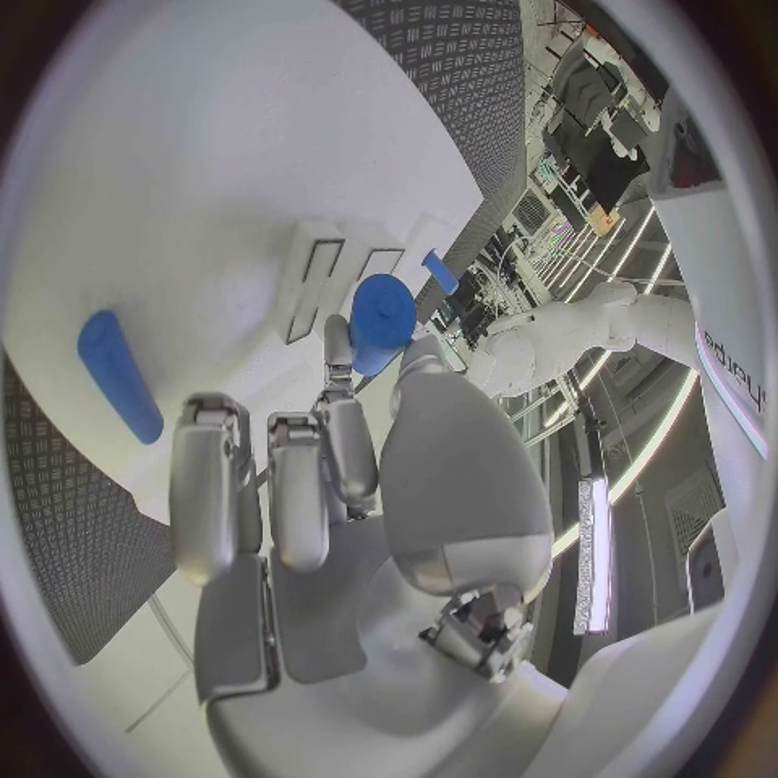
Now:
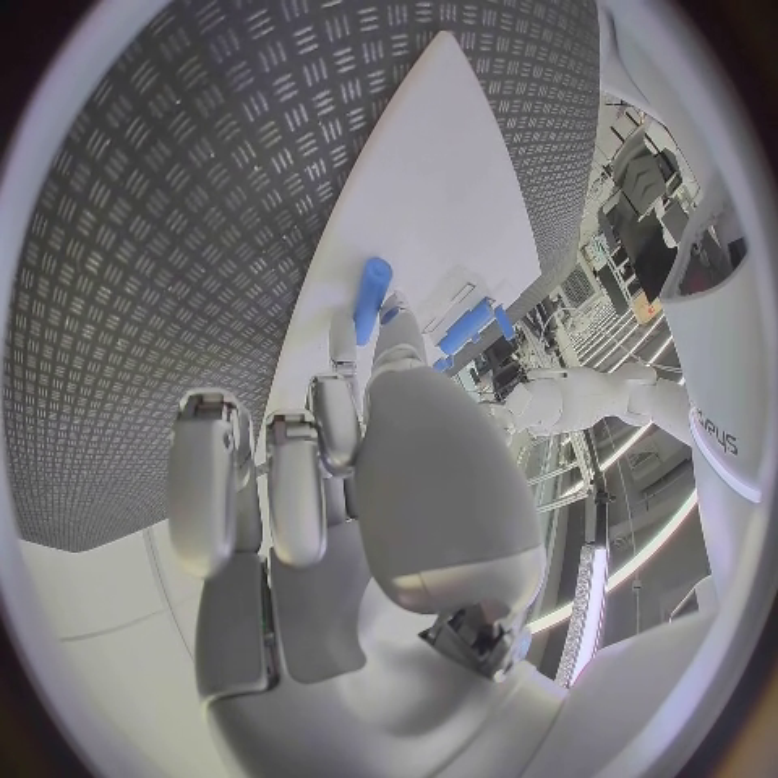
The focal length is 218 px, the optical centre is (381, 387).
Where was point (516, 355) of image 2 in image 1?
[479, 296]
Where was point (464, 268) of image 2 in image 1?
[317, 218]
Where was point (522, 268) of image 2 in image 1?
[450, 192]
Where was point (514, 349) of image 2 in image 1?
[476, 290]
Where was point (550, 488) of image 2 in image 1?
[536, 419]
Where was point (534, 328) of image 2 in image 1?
[491, 264]
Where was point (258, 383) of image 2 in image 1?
[115, 492]
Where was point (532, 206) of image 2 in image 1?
[425, 76]
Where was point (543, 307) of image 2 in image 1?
[498, 239]
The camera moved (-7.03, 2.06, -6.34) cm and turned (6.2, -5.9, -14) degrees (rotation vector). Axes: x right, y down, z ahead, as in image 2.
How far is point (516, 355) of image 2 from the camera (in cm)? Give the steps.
In image 1: (479, 296)
Lens distortion: too large to triangulate
Estimated depth ≈ 157.4 cm
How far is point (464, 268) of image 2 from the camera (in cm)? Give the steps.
In image 1: (317, 218)
Lens distortion: too large to triangulate
Estimated depth ≈ 15.5 cm
